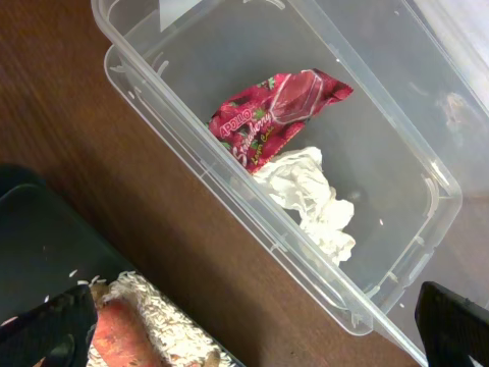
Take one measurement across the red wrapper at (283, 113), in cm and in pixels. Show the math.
Physical span ≈ 5.0 cm
Edges: (260, 84), (297, 130)
Apparent span = √((297 - 260)² + (130 - 84)²) = 59 px
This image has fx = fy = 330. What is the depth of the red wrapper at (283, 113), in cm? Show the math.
Distance = focal length · physical span / apparent span = 330 · 5.0 / 59 = 28.0 cm
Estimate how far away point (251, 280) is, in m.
0.278
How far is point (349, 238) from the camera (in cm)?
28.8
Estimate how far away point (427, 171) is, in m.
0.342
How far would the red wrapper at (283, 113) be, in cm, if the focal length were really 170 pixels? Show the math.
Distance = focal length · physical span / apparent span = 170 · 5.0 / 59 = 14.4 cm
